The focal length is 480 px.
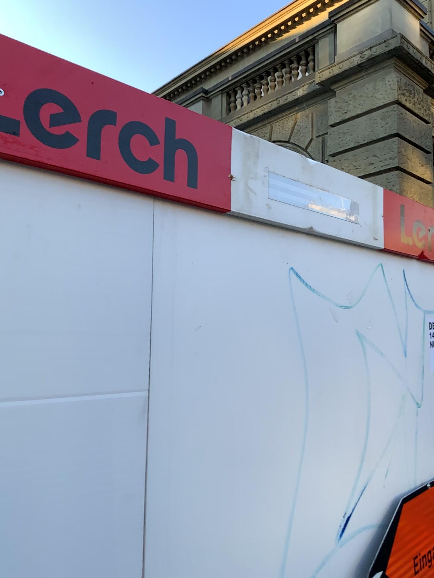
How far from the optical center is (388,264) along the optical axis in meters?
1.20

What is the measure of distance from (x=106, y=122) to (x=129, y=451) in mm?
458

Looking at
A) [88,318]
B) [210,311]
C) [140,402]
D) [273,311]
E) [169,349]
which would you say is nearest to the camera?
[88,318]

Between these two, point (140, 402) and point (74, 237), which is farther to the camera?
point (140, 402)

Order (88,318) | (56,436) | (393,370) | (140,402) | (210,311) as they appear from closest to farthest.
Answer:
(56,436) < (88,318) < (140,402) < (210,311) < (393,370)

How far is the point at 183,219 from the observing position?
2.55 feet

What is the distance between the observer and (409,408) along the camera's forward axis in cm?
118

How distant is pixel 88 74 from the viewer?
0.65 m

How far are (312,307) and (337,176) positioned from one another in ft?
1.01

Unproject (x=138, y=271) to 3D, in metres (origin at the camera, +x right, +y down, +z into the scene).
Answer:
(-0.11, -0.02, 0.70)

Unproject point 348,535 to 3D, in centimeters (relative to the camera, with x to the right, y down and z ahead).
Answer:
(27, 53, 100)

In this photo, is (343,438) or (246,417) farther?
(343,438)

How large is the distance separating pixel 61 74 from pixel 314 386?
2.30ft

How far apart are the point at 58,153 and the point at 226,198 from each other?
295 millimetres

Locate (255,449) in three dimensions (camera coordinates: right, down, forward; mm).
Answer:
(69, 291, 840)

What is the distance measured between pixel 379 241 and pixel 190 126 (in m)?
0.58

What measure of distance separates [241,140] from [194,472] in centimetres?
56

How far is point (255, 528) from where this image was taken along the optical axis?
83 cm

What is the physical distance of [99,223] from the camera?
0.67 meters

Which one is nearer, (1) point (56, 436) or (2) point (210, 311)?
(1) point (56, 436)

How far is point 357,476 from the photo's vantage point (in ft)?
3.39

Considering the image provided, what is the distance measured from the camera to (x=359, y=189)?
1.09 m

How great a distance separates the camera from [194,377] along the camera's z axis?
764 mm
